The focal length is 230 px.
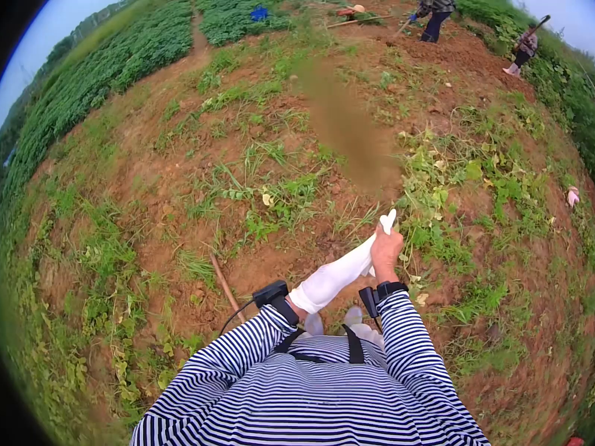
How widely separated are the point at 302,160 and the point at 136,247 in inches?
56.24

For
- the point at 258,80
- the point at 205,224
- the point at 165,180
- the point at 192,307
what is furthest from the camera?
the point at 258,80

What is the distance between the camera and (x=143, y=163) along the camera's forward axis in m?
1.631

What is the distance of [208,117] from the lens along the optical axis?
5.538 ft

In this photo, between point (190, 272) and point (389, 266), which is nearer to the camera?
point (389, 266)

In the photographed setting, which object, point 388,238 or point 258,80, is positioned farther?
point 258,80

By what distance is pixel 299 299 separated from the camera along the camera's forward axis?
39.0 cm

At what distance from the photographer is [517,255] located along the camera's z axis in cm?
104.3

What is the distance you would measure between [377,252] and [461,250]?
3.541 ft

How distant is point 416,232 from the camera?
114.2 cm

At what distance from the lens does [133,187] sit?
1584mm

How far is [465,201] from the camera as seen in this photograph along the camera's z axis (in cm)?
128.9

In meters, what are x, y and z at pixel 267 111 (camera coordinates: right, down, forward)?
(-0.251, -0.869, 1.646)

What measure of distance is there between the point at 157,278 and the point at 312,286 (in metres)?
1.295

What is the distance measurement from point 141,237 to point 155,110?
4.084ft

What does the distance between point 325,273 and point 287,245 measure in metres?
0.933

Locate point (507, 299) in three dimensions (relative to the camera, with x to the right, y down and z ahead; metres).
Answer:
(1.335, 0.515, 0.949)

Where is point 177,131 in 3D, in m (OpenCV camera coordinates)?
(-1.026, -0.750, 1.620)

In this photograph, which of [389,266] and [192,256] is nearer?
[389,266]

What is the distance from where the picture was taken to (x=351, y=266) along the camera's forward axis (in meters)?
0.436

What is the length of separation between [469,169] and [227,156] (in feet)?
5.849

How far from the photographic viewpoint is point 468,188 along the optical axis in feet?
4.253

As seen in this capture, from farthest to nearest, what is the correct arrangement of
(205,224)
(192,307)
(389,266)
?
1. (205,224)
2. (192,307)
3. (389,266)
